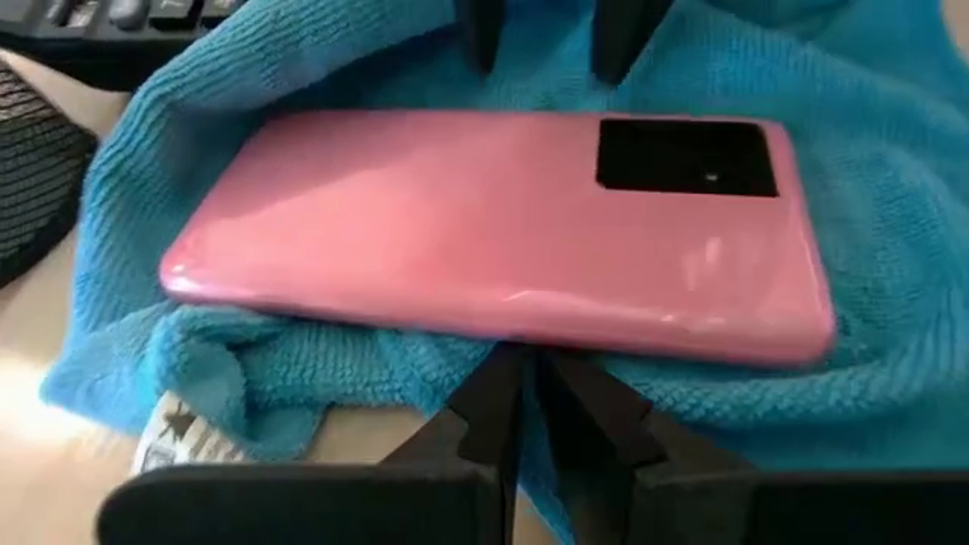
**Question:** Looking at this picture, how long is the pink phone at column 500, row 227? Report lengths in cm. Roughly is fine.
**Answer:** 13 centimetres

